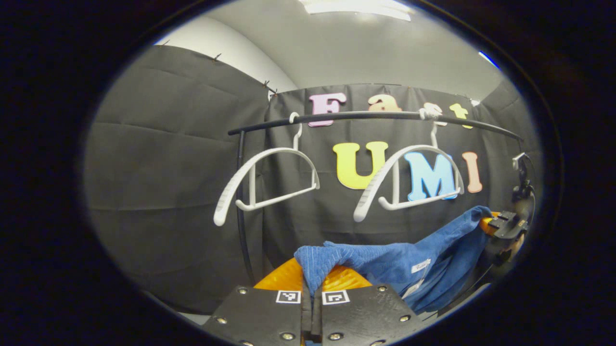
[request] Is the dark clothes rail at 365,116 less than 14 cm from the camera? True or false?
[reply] false
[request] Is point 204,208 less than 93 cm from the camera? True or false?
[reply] true
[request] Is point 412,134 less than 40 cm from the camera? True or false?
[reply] false
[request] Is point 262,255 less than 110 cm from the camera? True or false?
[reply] true
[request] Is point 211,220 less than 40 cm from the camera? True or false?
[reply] false
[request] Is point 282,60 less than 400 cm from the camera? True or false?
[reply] true
